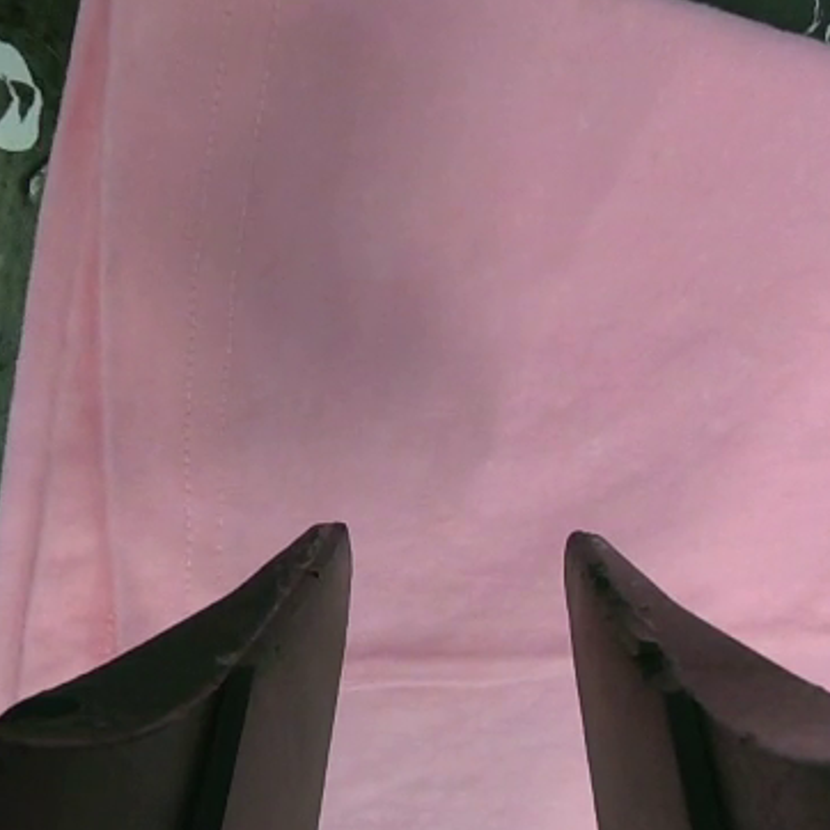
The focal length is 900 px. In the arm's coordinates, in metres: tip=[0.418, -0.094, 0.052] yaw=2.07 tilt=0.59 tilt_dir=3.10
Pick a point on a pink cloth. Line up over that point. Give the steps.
Pink cloth: pixel (452, 244)
Spot straight below the gripper: (398, 465)
Error right in the image ≈ 0.011 m
Error up in the image ≈ 0.045 m
Image right, in the arm's axes = (cos(yaw), sin(yaw)) = (cos(2.07), sin(2.07)) = (-0.479, 0.878)
Image up, in the arm's axes = (-sin(yaw), cos(yaw)) = (-0.878, -0.479)
Move = error right × image right + error up × image up = 0.011 × (-0.479, 0.878) + 0.045 × (-0.878, -0.479) = (-0.045, -0.012) m
New position = tip + move = (0.418, -0.094) + (-0.045, -0.012) = (0.373, -0.106) m
Distance to move = √((-0.045)² + (-0.012)²) = 0.047 m
Lined up to begin with (within 0.02 m)? 0.047 ≥ 0.02, so no
